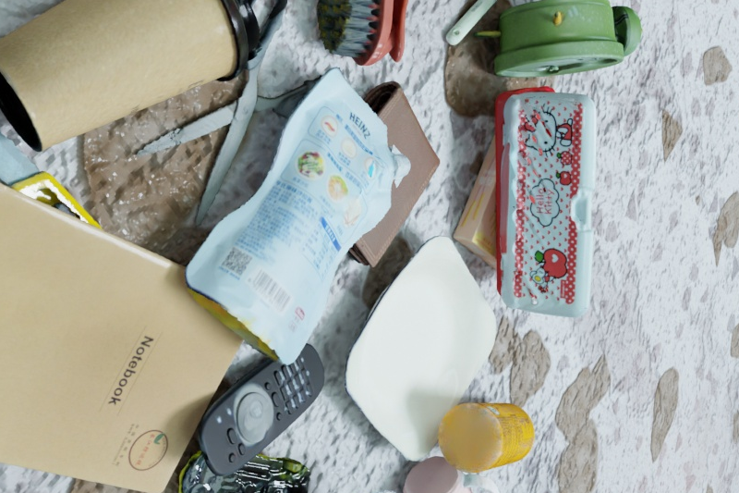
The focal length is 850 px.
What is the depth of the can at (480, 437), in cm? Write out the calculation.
Edge pixels: (437, 437), (534, 437)
Real size ≈ 9.0 cm
Size in the image = 534 - 437 = 97 px
Depth = focal length × real size / size in the image = 850 × 9.0 / 97 = 78.9 cm
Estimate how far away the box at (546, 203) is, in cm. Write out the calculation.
Edge pixels: (548, 91), (548, 315)
Real size ≈ 20.2 cm
Size in the image = 315 - 91 = 224 px
Depth = focal length × real size / size in the image = 850 × 20.2 / 224 = 76.7 cm
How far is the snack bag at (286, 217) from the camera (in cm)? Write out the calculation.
Edge pixels: (376, 114), (228, 328)
Real size ≈ 18.2 cm
Size in the image = √((376 - 228)² + (328 - 114)²) = 260 px
Depth = focal length × real size / size in the image = 850 × 18.2 / 260 = 59.5 cm
